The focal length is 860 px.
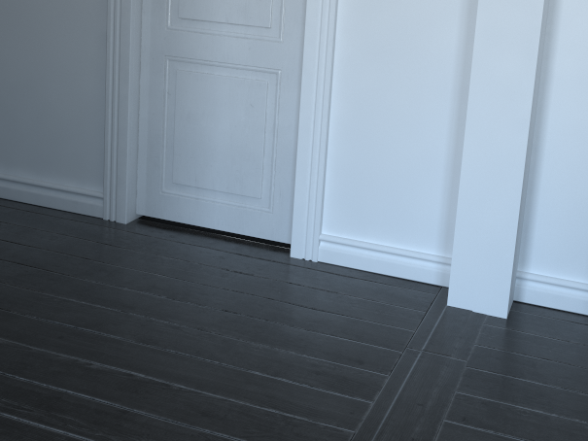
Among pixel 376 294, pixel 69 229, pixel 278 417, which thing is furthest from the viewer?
pixel 69 229

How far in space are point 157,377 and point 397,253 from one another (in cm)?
119

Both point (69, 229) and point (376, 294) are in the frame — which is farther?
point (69, 229)

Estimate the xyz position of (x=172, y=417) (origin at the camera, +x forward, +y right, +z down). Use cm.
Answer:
(247, -33, 54)

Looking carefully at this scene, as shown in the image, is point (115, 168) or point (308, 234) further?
point (115, 168)

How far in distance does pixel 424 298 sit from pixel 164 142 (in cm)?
135

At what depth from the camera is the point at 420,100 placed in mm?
3277

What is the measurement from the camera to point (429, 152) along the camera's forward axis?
3.33m

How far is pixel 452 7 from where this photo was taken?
3.13m

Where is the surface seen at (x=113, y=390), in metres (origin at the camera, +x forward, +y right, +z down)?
(2.59, -0.52, 0.48)

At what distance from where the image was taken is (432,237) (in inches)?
135

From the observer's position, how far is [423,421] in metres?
2.51

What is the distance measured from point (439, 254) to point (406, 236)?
147 mm

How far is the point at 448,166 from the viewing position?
3.31 metres

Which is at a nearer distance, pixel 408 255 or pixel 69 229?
pixel 408 255

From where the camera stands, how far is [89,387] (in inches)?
102

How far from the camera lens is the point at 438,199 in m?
3.37

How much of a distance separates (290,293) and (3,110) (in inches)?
68.2

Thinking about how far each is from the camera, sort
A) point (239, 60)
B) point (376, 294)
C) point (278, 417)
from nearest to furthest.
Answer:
1. point (278, 417)
2. point (376, 294)
3. point (239, 60)

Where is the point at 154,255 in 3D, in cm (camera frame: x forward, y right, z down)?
(358, -57, 14)

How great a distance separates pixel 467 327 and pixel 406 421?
0.69 meters

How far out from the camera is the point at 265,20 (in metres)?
3.48

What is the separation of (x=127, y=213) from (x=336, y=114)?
1.11 meters
